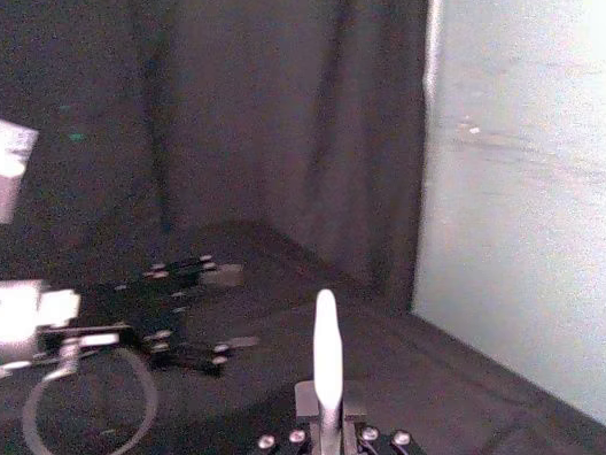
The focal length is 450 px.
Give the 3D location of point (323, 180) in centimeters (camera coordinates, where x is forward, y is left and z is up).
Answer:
(87.1, -3.8, 8.9)

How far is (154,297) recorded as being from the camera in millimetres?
352

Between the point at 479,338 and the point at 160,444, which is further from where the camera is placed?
the point at 479,338

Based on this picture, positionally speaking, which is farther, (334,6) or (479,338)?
(479,338)

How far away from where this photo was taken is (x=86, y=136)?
693 mm

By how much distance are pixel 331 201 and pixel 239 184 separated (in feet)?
0.596

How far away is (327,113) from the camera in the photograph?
82.6cm

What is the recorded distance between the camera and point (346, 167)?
34.10 inches

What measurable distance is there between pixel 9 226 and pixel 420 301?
2.528 ft

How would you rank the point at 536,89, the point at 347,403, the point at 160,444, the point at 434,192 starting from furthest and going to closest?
the point at 434,192
the point at 536,89
the point at 160,444
the point at 347,403

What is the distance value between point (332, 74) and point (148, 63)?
311 millimetres

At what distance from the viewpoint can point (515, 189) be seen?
0.736 m

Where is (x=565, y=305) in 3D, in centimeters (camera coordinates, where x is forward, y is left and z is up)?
(70.6, -40.9, -12.1)

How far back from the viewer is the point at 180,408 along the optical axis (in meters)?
0.407

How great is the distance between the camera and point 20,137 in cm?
23.8

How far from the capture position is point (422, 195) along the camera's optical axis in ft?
2.874

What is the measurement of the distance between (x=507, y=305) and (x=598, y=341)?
14.7cm
